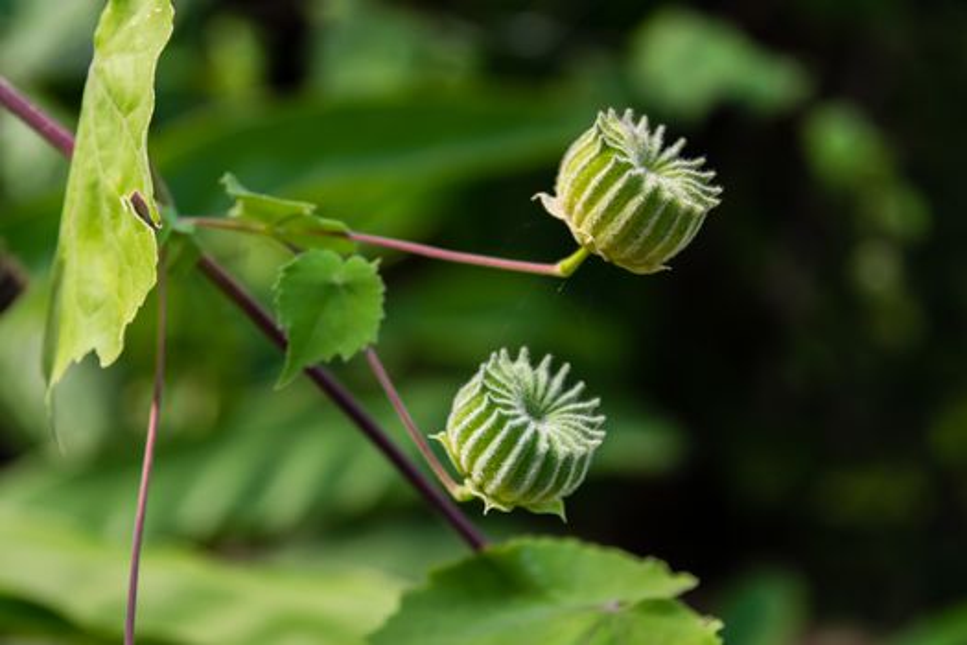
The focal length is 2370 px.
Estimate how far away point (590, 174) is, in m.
0.275
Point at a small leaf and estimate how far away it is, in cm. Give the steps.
Location: (326, 308)
Opposite edges: (280, 386), (356, 257)
Size in pixels = sqrt((356 - 280)^2 + (386 - 257)^2) = 150 px
Physical size ≈ 1.8 cm
Depth = focal length * physical size / size in pixels = 2370 * 1.8 / 150 = 28.4 cm
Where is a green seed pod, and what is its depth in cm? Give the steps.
Location: (630, 192)
Opposite edges: (564, 155), (697, 231)
Size in pixels = sqrt((697 - 564)^2 + (231 - 155)^2) = 153 px
Physical size ≈ 1.8 cm
Depth = focal length * physical size / size in pixels = 2370 * 1.8 / 153 = 27.9 cm
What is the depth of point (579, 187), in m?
0.276
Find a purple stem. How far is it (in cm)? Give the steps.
Location: (345, 402)
Opposite edges: (201, 258), (481, 546)
Size in pixels = sqrt((481 - 201)^2 + (546 - 258)^2) = 402 px
Physical size ≈ 5.1 cm
Depth = focal length * physical size / size in pixels = 2370 * 5.1 / 402 = 30.1 cm
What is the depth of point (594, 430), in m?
0.274
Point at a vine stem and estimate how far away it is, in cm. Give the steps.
Location: (411, 247)
Opposite edges: (183, 218), (573, 269)
Size in pixels = sqrt((573 - 183)^2 + (269 - 218)^2) = 393 px
Physical size ≈ 4.7 cm
Depth = focal length * physical size / size in pixels = 2370 * 4.7 / 393 = 28.3 cm
